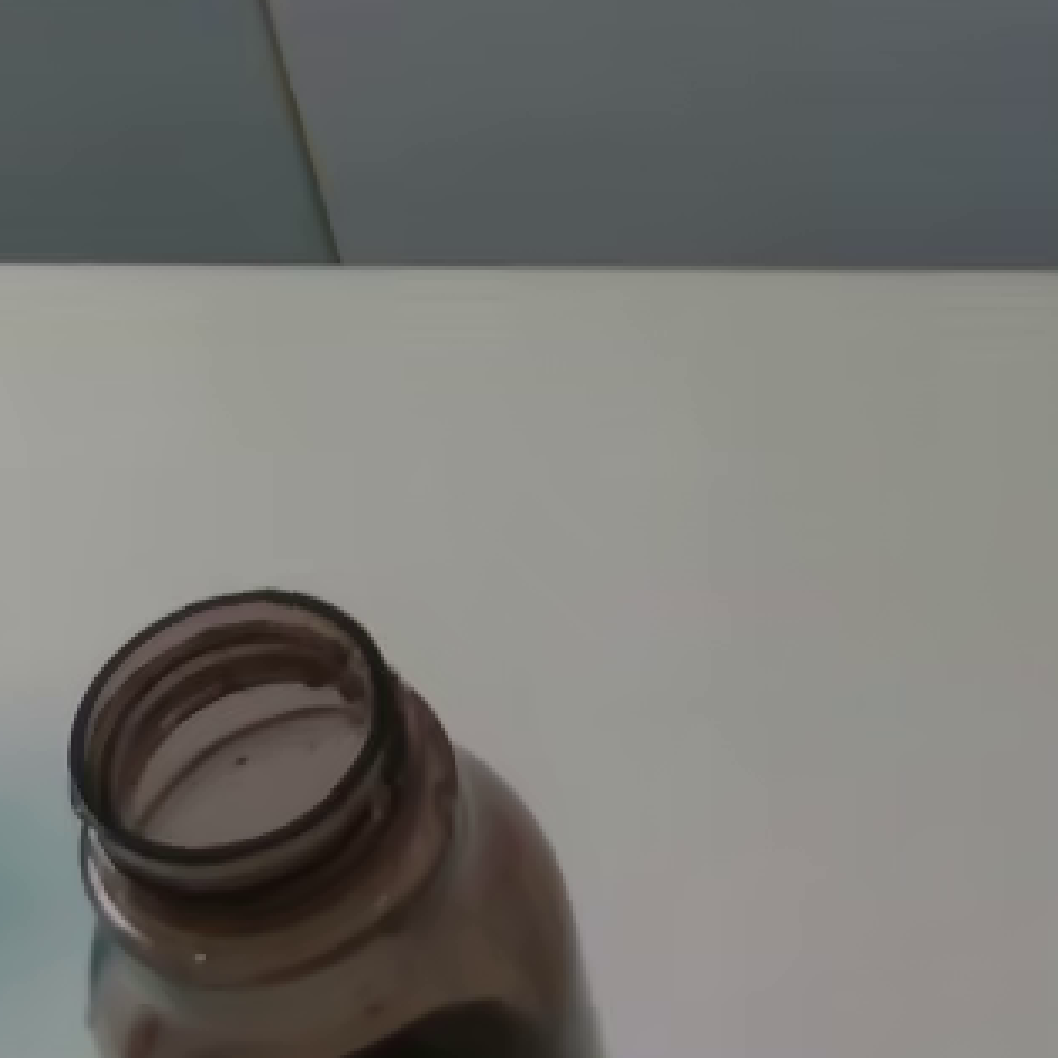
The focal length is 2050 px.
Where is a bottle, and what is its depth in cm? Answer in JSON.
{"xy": [341, 1022], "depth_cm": 24.8}
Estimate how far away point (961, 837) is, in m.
0.46
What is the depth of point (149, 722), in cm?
25.3
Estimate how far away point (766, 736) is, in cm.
47.7
